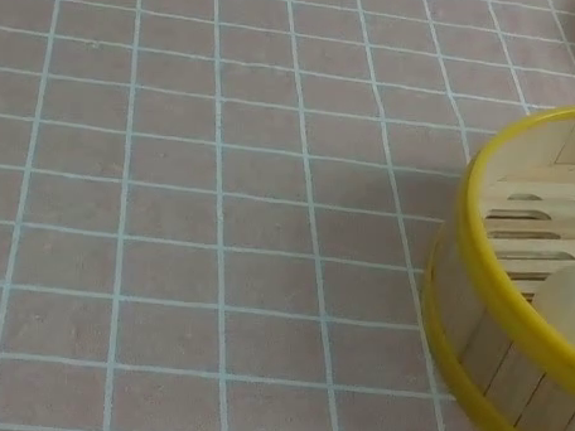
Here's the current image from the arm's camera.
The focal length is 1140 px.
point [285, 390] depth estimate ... 0.491 m.
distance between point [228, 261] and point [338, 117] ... 0.144 m.
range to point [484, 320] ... 0.480 m.
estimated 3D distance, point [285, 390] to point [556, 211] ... 0.180 m.
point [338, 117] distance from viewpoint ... 0.647 m.
